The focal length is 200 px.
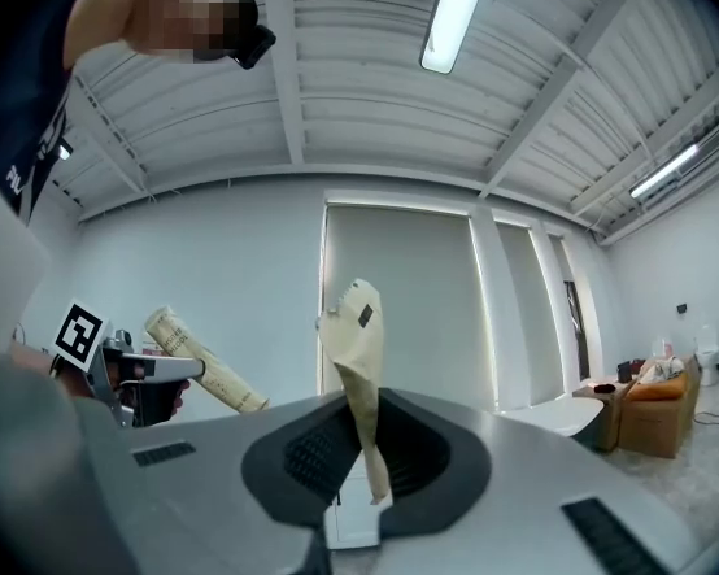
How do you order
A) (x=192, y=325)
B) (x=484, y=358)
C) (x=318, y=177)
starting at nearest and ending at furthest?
(x=192, y=325)
(x=484, y=358)
(x=318, y=177)

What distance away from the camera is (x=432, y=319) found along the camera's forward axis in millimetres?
1665

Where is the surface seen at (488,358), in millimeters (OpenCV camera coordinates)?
(1227, 683, 1595)

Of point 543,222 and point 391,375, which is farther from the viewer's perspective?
point 543,222

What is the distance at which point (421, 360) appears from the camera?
1.545 metres

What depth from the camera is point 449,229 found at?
6.574ft

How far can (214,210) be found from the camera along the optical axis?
5.402 feet

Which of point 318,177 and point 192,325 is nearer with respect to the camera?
point 192,325

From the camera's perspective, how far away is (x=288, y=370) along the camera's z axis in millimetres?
1319

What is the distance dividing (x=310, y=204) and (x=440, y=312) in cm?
155.7

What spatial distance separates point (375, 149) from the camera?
1686 mm

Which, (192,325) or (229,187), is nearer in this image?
(192,325)

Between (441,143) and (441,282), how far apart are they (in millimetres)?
1381

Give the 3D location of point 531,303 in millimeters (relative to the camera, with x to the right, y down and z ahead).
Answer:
(2014, 178, 1837)

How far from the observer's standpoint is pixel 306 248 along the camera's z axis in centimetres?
160.2

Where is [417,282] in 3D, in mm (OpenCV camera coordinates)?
(532, -48, 1761)

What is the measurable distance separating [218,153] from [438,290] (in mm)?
2533

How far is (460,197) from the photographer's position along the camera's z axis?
1922 mm

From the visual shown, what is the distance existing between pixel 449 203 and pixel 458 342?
1.461 metres

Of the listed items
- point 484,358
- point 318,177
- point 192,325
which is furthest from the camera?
point 318,177

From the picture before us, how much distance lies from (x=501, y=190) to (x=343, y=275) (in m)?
2.048

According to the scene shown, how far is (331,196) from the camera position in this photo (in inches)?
73.74

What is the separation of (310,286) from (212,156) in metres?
1.704
